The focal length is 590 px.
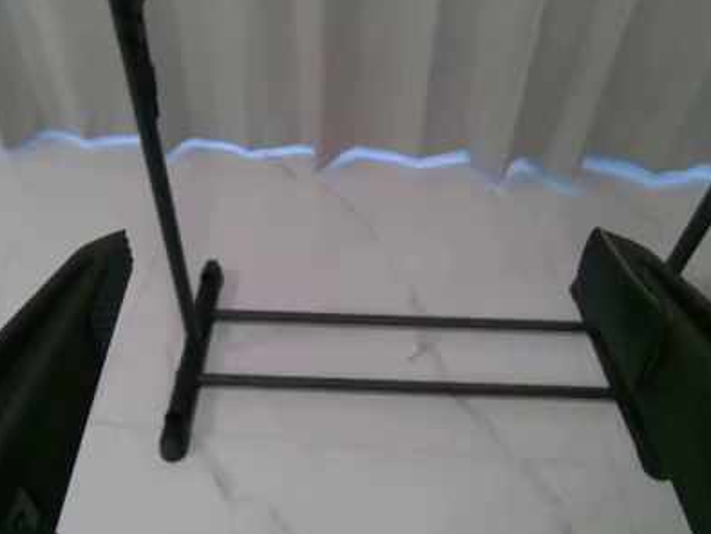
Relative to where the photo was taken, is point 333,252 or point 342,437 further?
point 333,252

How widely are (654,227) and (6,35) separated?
1.53 meters

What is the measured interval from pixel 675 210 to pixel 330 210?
78.9 cm

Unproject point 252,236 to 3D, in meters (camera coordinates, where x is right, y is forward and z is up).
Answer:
(-0.219, 1.228, 0.066)

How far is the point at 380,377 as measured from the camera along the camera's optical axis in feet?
3.23

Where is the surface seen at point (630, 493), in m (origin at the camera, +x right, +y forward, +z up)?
(0.388, 0.862, -0.321)

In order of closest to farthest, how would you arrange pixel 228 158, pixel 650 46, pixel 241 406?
pixel 241 406, pixel 650 46, pixel 228 158

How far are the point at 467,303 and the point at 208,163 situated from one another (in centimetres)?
72.3

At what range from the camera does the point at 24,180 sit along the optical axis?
1322mm

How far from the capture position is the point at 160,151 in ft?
2.14

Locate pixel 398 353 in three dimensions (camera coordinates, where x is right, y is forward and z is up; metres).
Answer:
(0.073, 1.021, -0.149)

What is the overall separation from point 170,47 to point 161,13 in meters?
0.08

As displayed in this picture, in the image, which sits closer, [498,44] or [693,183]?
[498,44]

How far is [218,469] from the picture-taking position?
0.83 metres

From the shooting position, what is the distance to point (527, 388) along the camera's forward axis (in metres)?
0.97

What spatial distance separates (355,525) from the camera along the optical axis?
793 millimetres

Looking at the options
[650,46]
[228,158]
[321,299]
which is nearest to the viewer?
[321,299]

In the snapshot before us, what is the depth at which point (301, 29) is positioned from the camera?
4.100 feet

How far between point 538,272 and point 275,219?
55.4cm

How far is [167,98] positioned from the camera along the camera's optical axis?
1.35 metres

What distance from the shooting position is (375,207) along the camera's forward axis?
133.4cm

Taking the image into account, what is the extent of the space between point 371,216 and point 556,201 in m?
0.44
